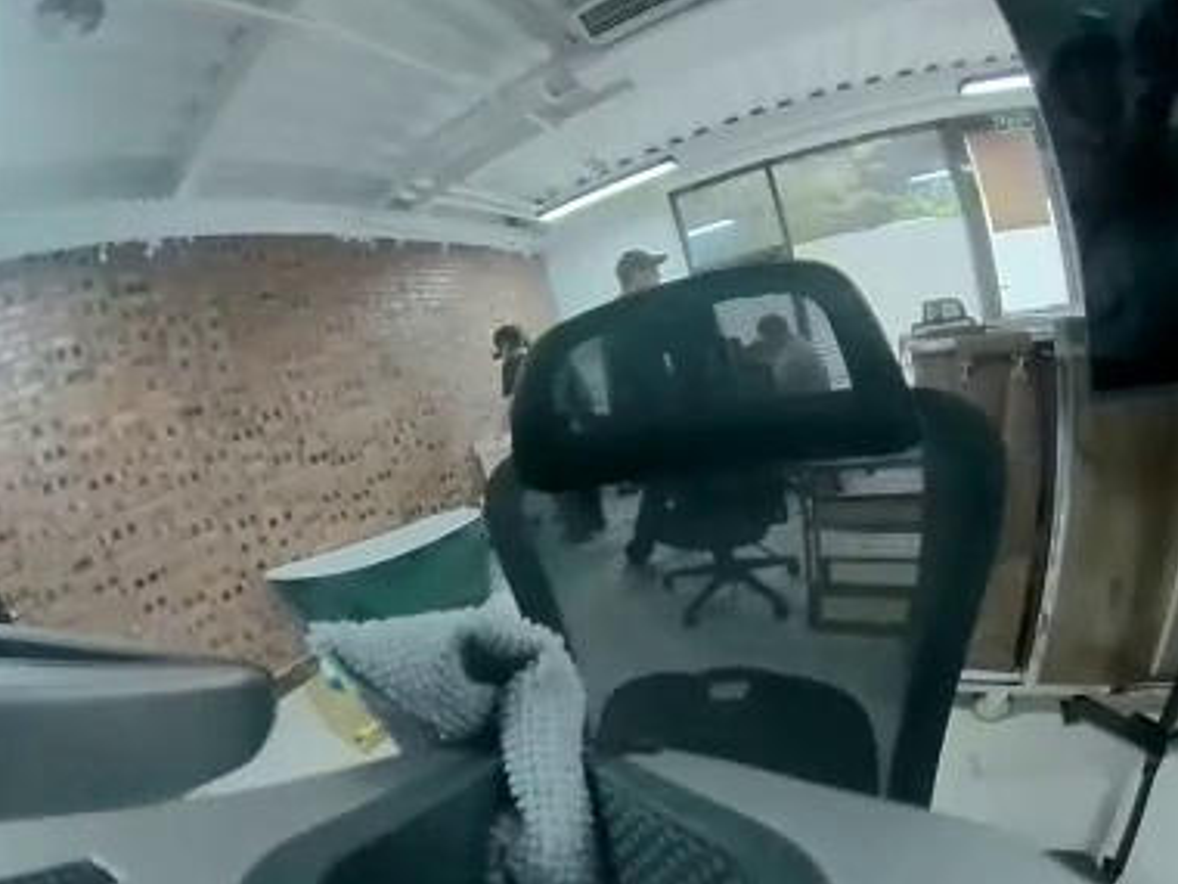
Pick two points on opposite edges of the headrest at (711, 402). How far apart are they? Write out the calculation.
Physical size ≈ 16.4 cm
Edge pixels: (698, 276), (719, 471)
Apparent size = √((719 − 698)² + (471 − 276)²) = 196 px
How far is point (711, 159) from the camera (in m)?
3.263
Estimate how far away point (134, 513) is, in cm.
172.5
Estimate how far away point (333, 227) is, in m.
2.548
